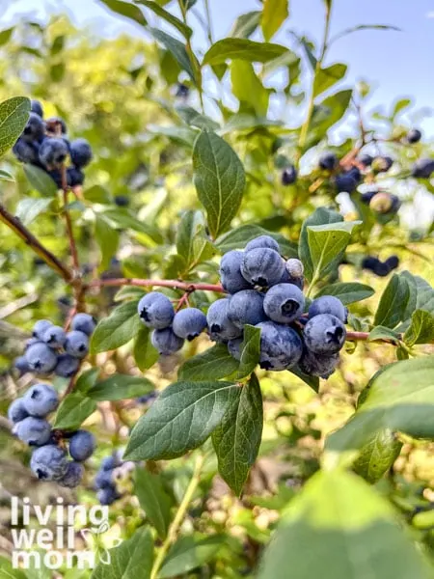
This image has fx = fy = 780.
The cluster of blueberry seen at x=49, y=438 or the green leaf seen at x=239, y=435: which one is nearer the camera? Answer in a sentence.
=> The green leaf is nearer.
Tell me the actual length of the green leaf seen at x=239, y=435. [m] Answer in a sentence.
=> It's 0.038 m long.
Edge to edge, how wide is the green leaf seen at x=239, y=435, in m? Tell me briefly.
=> Around 0.015 m, I'd say.
How broad is the cluster of blueberry seen at x=49, y=438, in m? Answer in a sentence.
=> That'd be about 0.027 m.
What's the grasp width for the blueberry seen at x=279, y=346, in m? Tell me briefly.
=> The blueberry seen at x=279, y=346: about 0.015 m.
Okay, and how long is the cluster of blueberry seen at x=49, y=438, in m? Tell me briefly.
=> Estimated 0.044 m.
The blueberry seen at x=279, y=346 is how far from the camera, in m? Tell me briefly.
=> Maybe 0.237 m.
